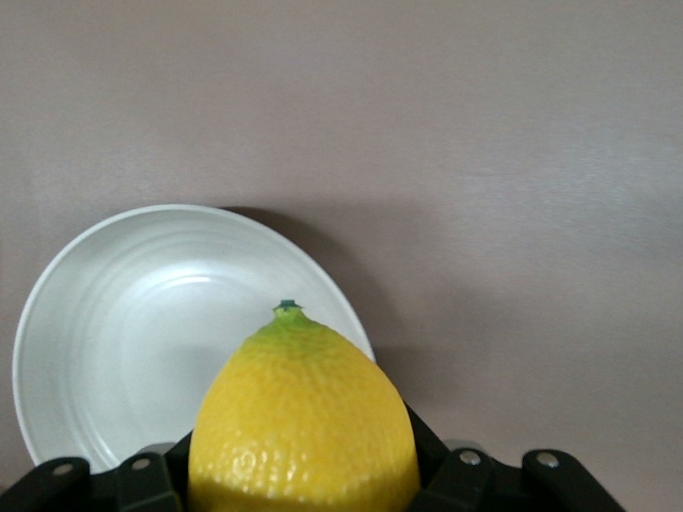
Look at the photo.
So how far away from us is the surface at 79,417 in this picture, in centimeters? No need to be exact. 24
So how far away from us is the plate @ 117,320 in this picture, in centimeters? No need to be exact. 24
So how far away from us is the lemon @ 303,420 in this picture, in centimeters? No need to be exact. 10
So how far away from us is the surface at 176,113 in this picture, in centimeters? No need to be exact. 23
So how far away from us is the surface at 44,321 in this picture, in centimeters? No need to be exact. 22
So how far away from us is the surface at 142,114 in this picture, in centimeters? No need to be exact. 23
